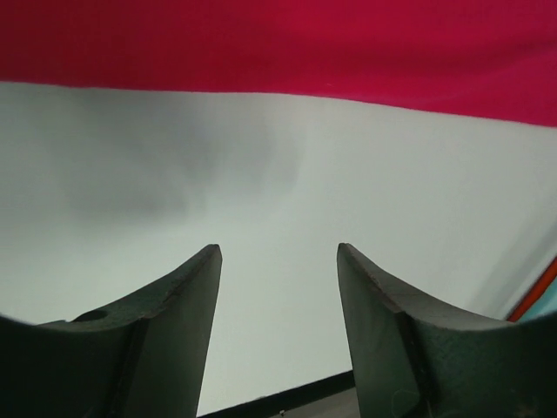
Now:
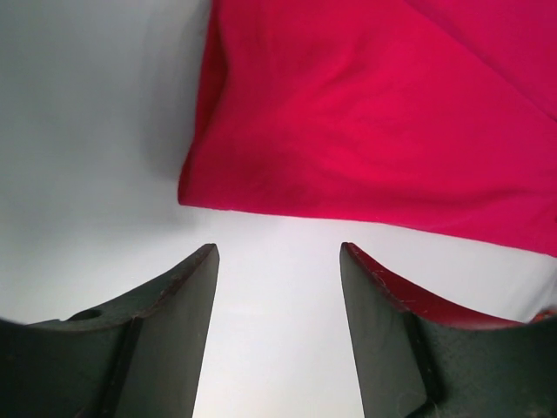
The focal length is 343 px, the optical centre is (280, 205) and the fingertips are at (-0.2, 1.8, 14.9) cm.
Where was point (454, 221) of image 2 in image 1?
[452, 93]
